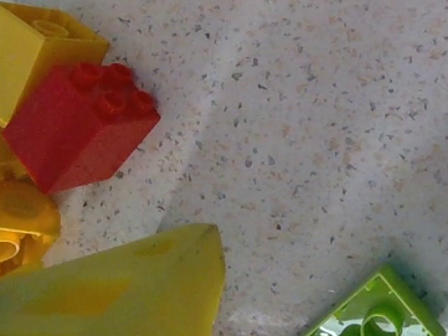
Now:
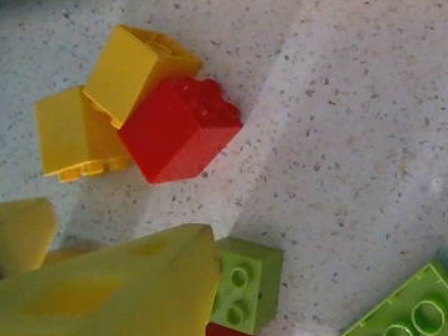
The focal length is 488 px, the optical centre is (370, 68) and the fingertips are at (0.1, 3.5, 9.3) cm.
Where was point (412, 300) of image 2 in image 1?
[361, 313]
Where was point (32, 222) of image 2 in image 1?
out of view
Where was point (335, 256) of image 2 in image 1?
[274, 263]
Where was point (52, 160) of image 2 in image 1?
out of view
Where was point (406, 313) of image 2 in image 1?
[354, 328]
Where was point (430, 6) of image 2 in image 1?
out of view
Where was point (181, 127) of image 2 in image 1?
[80, 123]
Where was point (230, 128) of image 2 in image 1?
[144, 121]
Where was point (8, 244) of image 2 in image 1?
out of view
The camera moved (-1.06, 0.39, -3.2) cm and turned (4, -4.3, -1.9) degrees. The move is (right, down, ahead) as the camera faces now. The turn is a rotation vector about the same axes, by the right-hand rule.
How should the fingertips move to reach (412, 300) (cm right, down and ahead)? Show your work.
In image 1: (361, 313)
Lens distortion: small
With the camera's turn undone = (361, 313) rotated by (-4, 4.3, 1.9) degrees = (389, 358)
Disparity in y = 358 - 300 = 58 px
Pixels from centre = 358 - 68 = 290 px
Depth = (focal length * move down - pixels from centre * move ahead) / disparity = (488 * 0.39 - 290 * (-3.2)) / 58 = (190.32 - (-928)) / 58 = 1118.32 / 58 = 19.3 cm
Right of the camera = (x - centre x) * depth / focal length = (412 - 370) * 19.3 / 488 = 1.7 cm
Down from the camera = (y - centre y) * depth / focal length = (300 - 68) * 19.3 / 488 = 9.2 cm
Offset = (right, down, depth) - fingertips = (1.7, 9.2, 19.3) - (0.1, 3.5, 9.3) = (1.6, 5.7, 10.0) cm
Is that point where the fingertips would close? no
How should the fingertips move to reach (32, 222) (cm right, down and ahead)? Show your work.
In image 1: out of view, so can't triangulate
Depth by eye ≈ 18.8 cm
Right of the camera ≈ -13.2 cm
Down from the camera ≈ 6.0 cm
Offset = (right, down, depth) - fingertips = (-13.2, 6.0, 18.8) - (0.1, 3.5, 9.3) = (-13.3, 2.5, 9.5) cm
Is that point where the fingertips would close? no
